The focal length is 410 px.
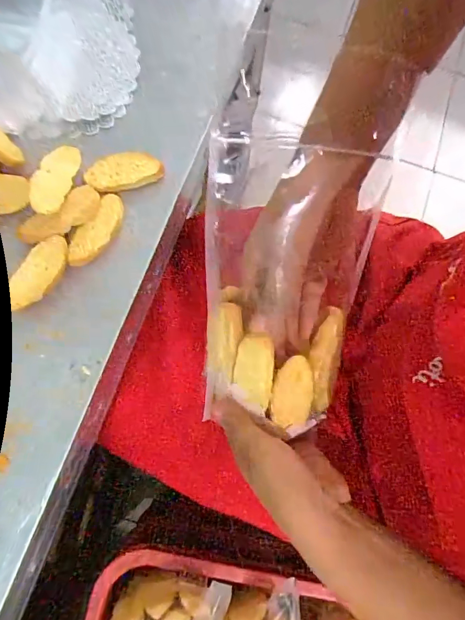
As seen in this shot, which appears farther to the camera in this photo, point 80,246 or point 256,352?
point 80,246

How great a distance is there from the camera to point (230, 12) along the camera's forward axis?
56.7 centimetres

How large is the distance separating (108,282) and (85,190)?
0.102m

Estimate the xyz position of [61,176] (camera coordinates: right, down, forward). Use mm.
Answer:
(-176, -138, 419)

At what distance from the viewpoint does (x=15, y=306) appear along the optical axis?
392 mm

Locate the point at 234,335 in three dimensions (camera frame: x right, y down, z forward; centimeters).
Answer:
(0.1, 2.0, 31.0)

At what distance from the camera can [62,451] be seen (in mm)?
391

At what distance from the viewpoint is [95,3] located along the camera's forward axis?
52.7 centimetres

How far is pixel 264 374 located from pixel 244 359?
0.020 metres

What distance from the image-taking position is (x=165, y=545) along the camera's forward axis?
0.472m

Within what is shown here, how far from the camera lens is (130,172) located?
43.8 centimetres

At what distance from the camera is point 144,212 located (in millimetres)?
438

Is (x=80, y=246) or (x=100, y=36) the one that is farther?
(x=100, y=36)

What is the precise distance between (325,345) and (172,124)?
1.083ft

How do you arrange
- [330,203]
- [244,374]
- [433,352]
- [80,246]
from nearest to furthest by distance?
[330,203], [244,374], [433,352], [80,246]

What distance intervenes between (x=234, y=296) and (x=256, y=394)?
0.082 m

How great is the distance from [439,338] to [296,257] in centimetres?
16.8

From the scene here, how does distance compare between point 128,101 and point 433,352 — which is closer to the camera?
point 433,352

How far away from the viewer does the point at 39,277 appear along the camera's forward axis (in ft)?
1.316

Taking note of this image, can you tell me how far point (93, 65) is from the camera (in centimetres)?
48.9

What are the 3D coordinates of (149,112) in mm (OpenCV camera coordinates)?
(-98, -234, 482)

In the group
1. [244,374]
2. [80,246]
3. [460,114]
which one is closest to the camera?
[244,374]

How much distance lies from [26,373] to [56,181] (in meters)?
0.193
